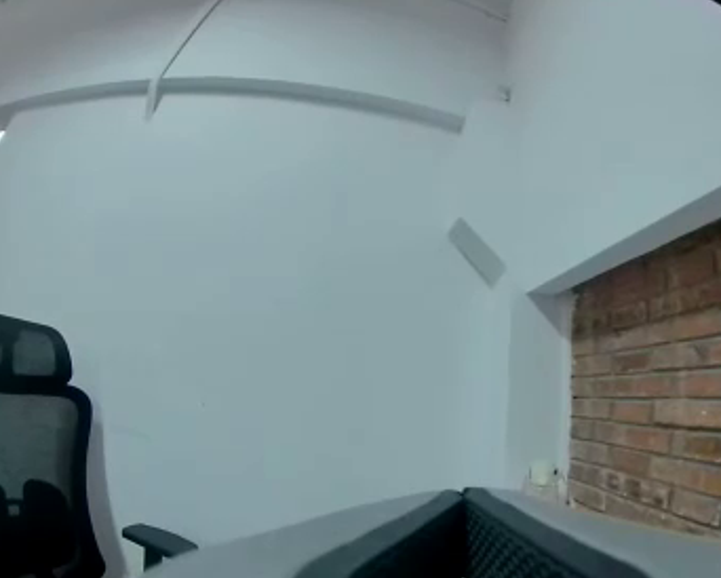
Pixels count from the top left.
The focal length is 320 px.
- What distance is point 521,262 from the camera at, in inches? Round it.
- 34 inches.
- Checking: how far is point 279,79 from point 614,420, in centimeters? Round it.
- 151 centimeters.
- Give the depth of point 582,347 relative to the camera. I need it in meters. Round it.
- 0.72 meters.
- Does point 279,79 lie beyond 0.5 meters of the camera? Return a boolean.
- True
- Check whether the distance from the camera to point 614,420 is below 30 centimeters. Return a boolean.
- False
